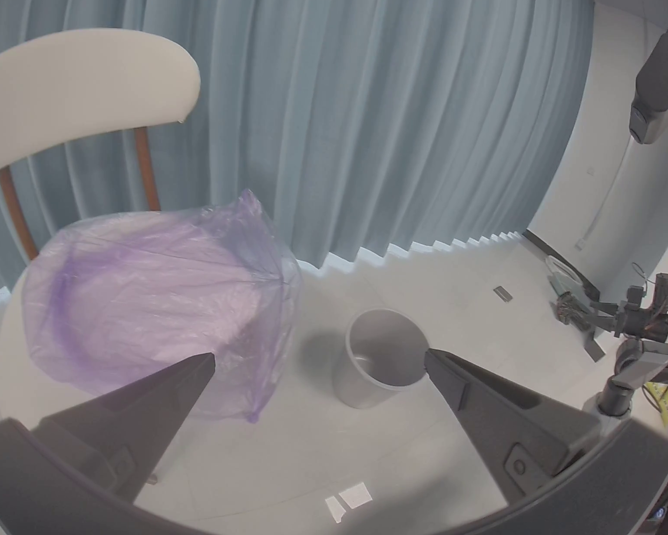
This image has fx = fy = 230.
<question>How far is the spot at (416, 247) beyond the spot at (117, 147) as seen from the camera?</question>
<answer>94.7 centimetres</answer>
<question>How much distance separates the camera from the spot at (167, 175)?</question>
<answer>46.8 centimetres</answer>
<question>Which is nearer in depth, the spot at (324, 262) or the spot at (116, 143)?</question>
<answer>the spot at (116, 143)</answer>
